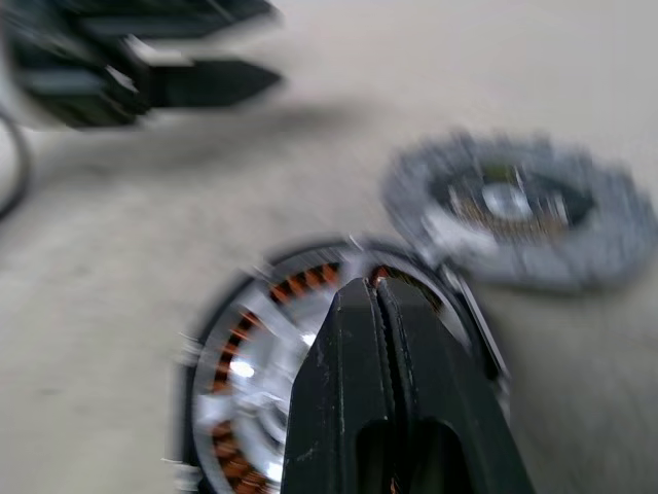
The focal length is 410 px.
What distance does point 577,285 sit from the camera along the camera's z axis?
0.389 ft

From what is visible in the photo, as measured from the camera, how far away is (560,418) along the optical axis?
9.9 centimetres

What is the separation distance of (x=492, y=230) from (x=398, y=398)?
0.267ft

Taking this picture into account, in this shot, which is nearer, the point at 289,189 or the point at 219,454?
the point at 219,454

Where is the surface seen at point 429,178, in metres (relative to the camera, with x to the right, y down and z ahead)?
(0.037, -0.025, 0.144)

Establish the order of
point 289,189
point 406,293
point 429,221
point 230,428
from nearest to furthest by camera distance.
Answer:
point 406,293 → point 230,428 → point 429,221 → point 289,189

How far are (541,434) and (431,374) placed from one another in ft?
0.19

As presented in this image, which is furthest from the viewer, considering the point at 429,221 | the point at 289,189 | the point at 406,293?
the point at 289,189

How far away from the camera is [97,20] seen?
0.472 feet

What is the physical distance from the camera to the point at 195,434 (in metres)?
0.10

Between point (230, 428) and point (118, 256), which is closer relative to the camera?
point (230, 428)

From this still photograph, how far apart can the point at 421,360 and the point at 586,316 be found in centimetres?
7.8

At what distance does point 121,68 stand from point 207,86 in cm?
3.5

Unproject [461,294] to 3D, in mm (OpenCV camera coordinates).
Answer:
(37, 13, 110)

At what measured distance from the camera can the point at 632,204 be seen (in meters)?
0.12

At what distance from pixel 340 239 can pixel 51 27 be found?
125 mm

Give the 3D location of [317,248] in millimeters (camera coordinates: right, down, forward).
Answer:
(-2, 0, 122)

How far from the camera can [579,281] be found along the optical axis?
0.375ft

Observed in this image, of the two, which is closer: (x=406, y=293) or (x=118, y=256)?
(x=406, y=293)

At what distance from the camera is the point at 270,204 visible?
0.539 feet

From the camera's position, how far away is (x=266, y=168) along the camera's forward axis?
0.579 feet

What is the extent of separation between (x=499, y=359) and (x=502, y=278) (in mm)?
35

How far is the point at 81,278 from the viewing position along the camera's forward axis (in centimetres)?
15.5
